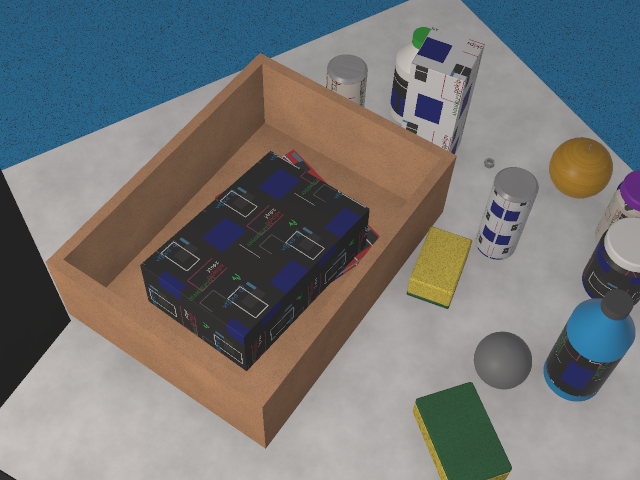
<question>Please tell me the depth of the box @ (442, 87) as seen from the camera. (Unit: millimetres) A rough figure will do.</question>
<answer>1051 mm</answer>
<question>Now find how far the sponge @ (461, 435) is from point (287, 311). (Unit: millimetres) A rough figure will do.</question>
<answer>237 mm</answer>
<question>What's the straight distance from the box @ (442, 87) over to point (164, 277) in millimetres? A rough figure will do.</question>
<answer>404 mm</answer>
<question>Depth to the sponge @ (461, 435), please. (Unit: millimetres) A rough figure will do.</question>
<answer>952 mm</answer>
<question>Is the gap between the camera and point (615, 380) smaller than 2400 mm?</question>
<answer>Yes</answer>
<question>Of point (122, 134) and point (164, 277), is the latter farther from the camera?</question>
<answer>No</answer>
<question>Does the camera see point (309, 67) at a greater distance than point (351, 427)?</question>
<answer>Yes</answer>
